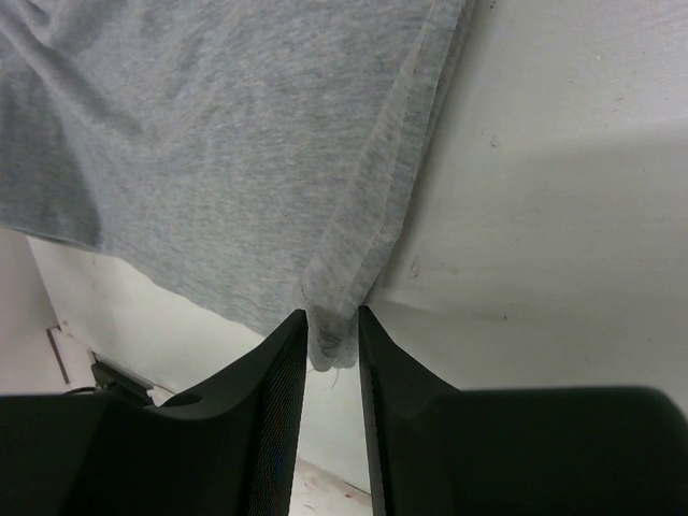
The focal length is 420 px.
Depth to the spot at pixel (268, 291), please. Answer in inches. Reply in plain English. Seen from the camera, the spot at pixel (268, 291) lies at a depth of 8.0 inches.
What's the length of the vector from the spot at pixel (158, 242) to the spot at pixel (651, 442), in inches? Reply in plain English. The direct distance between the spot at pixel (158, 242) and the spot at pixel (651, 442) works out to 11.0 inches.
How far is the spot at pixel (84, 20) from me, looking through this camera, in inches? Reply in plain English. The range from the camera to the spot at pixel (84, 20) is 9.5 inches.
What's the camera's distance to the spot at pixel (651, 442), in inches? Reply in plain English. The photo places the spot at pixel (651, 442) at a depth of 1.2 inches.
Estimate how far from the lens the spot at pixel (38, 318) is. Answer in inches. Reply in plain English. The spot at pixel (38, 318) is at a depth of 25.4 inches.
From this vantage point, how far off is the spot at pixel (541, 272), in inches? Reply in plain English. The photo places the spot at pixel (541, 272) at a depth of 4.5 inches.
